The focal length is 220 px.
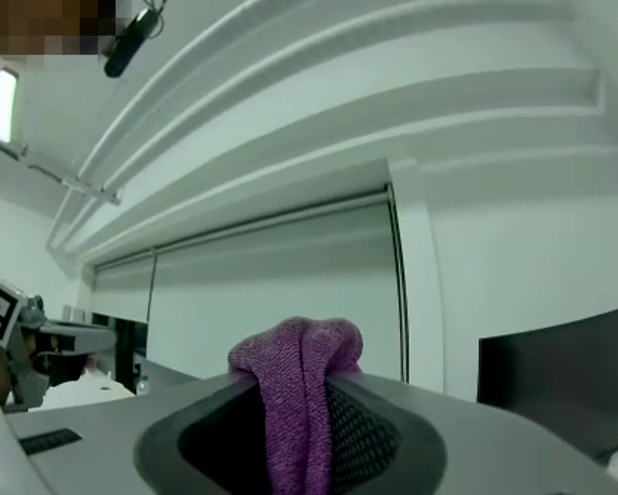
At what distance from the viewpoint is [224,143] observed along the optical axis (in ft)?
3.416

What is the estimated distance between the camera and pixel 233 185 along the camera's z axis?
1081 millimetres

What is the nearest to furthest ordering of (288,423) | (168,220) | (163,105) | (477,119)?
(288,423) → (477,119) → (163,105) → (168,220)

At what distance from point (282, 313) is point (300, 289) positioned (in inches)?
5.56

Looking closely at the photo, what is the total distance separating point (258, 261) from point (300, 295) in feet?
1.008

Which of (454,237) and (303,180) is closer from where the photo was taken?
(454,237)

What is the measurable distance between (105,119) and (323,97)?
2.667 metres

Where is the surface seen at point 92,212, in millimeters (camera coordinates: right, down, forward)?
(-1816, -310, 1402)

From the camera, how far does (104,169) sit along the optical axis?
102.7cm

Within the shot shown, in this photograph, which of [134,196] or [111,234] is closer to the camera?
[134,196]

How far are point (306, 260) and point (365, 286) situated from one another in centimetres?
30.0

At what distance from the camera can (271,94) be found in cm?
100.1

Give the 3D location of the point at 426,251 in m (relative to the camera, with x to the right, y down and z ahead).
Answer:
(0.346, 0.010, 0.624)

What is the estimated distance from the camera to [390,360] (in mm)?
761

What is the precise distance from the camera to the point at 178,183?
118.8 cm

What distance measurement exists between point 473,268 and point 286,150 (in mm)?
879

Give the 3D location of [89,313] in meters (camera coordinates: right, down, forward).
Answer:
(-2.792, 0.834, 2.043)

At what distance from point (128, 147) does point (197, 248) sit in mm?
752

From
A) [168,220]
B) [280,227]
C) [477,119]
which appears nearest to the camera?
[477,119]

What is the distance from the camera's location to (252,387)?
0.270ft

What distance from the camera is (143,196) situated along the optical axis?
4.385 feet

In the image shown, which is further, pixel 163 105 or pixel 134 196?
pixel 134 196

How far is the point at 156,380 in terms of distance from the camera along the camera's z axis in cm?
85.3
